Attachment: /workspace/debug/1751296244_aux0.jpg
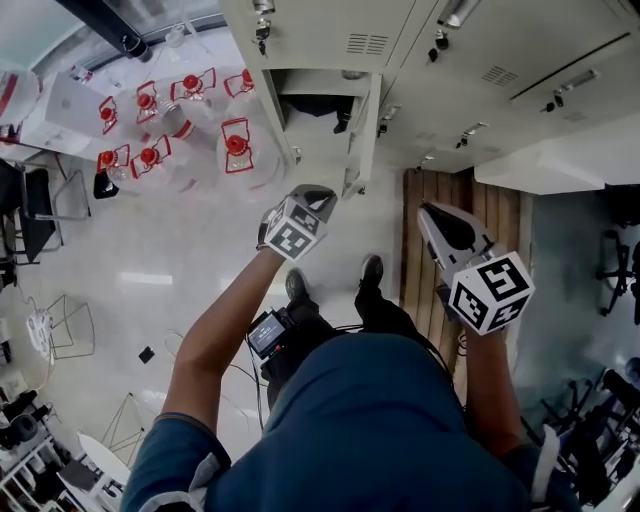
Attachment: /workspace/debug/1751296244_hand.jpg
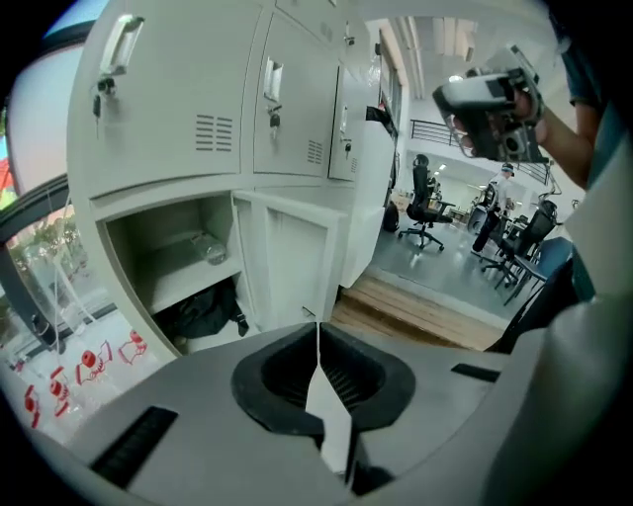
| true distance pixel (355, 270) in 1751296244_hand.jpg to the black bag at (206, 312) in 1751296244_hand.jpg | 87 centimeters |
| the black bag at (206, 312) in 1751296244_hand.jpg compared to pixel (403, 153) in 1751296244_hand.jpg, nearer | The black bag at (206, 312) in 1751296244_hand.jpg |
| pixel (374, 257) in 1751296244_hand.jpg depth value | 147 centimeters |
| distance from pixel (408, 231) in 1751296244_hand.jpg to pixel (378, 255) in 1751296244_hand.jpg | 96 centimeters |
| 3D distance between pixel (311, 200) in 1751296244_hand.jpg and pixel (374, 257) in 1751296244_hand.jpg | 119 centimeters |
